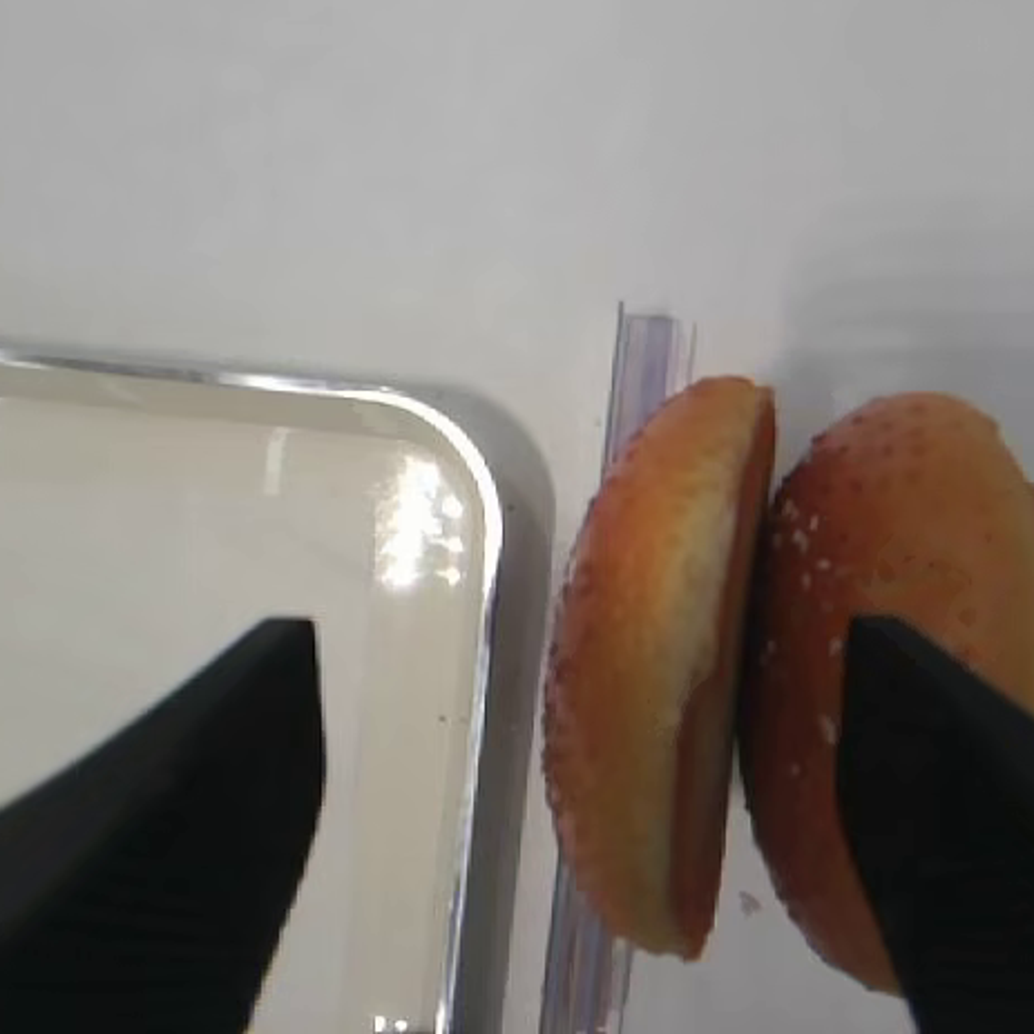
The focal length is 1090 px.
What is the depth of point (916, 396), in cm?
17.4
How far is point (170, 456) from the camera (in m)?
0.251
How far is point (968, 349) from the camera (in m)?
0.234
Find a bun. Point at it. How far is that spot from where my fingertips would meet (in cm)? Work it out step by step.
Where the fingertips would meet: at (578, 685), depth ≈ 12.2 cm
Bun: at (637, 720), depth ≈ 14.1 cm
Ahead = object depth - fingertip depth = 14.1 - 12.2 = 1.9 cm
Right of the fingertips ≈ 0.8 cm
Down from the fingertips ≈ 0.8 cm
Total distance = sqrt(ahead^2 + right^2 + down^2) = sqrt(1.9^2 + 0.8^2 + 0.8^2) = 2.2 cm
